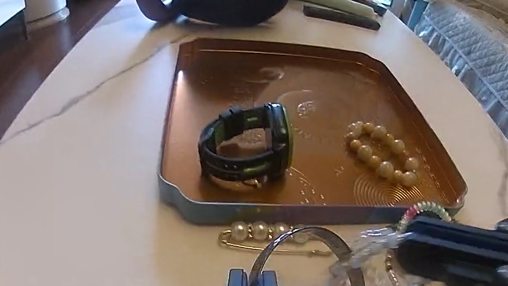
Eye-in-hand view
Hey, how wide's the green-and-black wristwatch at (270,163)? A rough figure will do. 6 cm
Tell me which of the copper tray at (328,88) and the green-and-black wristwatch at (270,163) sits nearer to the lens. The green-and-black wristwatch
